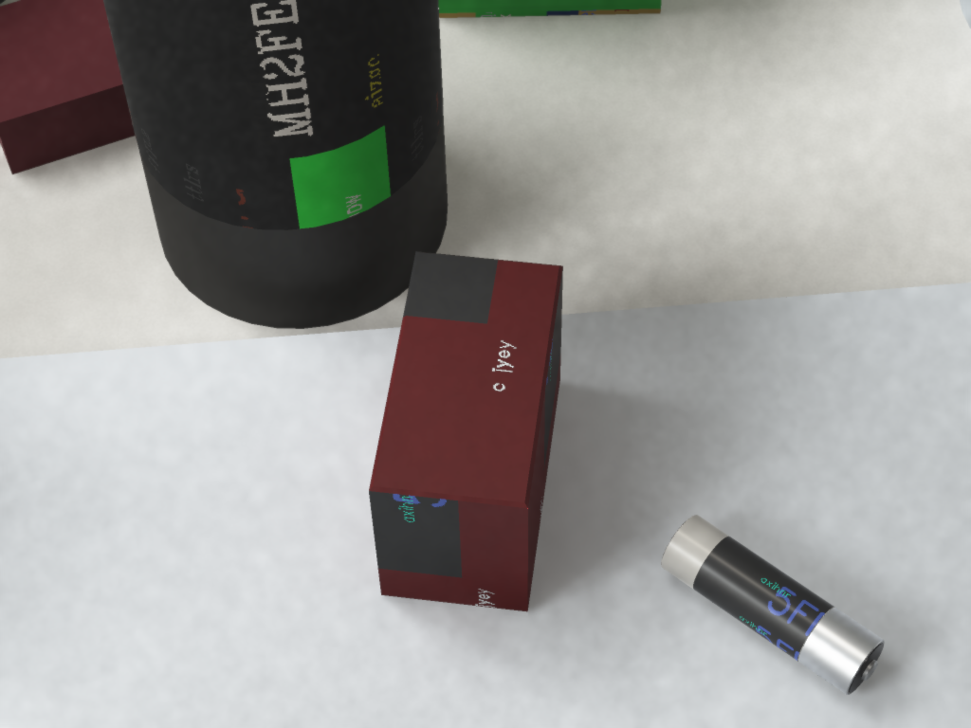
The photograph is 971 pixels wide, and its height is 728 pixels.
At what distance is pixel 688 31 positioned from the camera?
0.574m

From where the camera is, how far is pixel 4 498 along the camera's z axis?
0.477 m

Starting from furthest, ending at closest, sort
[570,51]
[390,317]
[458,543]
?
[570,51] → [390,317] → [458,543]

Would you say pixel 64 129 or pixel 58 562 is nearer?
pixel 58 562

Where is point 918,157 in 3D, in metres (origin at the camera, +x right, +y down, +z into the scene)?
(0.115, -0.055, 0.546)

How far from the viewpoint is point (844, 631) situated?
437 millimetres

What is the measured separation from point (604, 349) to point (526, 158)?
0.074 meters

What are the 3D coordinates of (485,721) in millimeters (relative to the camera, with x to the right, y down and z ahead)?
(0, 77, 442)

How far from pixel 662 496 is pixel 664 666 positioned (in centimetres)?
4.4

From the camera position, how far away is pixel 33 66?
0.542 meters

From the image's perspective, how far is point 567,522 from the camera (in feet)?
1.543

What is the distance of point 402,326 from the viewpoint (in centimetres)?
44.6

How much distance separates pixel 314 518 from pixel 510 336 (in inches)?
2.66

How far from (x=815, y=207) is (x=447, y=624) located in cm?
15.9

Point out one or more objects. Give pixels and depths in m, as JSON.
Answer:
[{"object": "box", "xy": [467, 431], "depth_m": 0.430}]

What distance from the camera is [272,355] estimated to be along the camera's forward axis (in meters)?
0.498

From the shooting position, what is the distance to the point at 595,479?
1.565 feet

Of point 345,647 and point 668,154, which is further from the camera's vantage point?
point 668,154
